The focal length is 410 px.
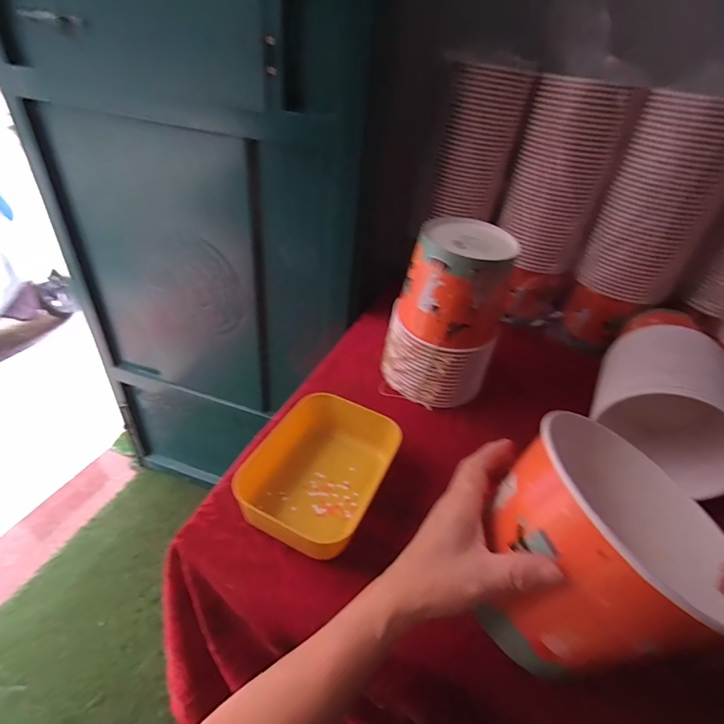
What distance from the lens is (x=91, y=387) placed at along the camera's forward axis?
212.7 cm

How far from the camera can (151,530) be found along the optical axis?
119.3 centimetres

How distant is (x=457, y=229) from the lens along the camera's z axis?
0.564 meters

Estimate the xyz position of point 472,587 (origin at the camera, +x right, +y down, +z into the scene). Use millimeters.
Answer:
(73, 150, 270)

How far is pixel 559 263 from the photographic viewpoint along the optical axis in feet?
2.636

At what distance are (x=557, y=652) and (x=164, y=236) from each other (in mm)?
914

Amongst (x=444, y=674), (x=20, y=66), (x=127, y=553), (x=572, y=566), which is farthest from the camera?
(x=127, y=553)

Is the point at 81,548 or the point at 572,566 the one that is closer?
the point at 572,566

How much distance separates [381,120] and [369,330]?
0.405 metres

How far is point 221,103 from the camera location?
66.6 centimetres

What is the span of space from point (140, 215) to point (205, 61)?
1.110 feet

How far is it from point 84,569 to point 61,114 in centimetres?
113.0

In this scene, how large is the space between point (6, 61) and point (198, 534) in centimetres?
92.9

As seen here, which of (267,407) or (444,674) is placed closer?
(444,674)

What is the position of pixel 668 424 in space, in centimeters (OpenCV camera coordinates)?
(42.4, 8.6, 56.1)

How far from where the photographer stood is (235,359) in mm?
970

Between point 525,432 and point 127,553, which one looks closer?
point 525,432

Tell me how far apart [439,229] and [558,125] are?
0.300 m

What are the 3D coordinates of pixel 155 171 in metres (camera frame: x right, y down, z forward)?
(-0.397, -0.365, 0.778)

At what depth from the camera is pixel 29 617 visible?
1.038 m

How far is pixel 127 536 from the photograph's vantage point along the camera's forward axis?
1.188 metres

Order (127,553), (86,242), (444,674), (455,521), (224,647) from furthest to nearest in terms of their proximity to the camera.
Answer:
(127,553) → (86,242) → (224,647) → (444,674) → (455,521)

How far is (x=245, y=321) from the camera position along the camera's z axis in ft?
2.964
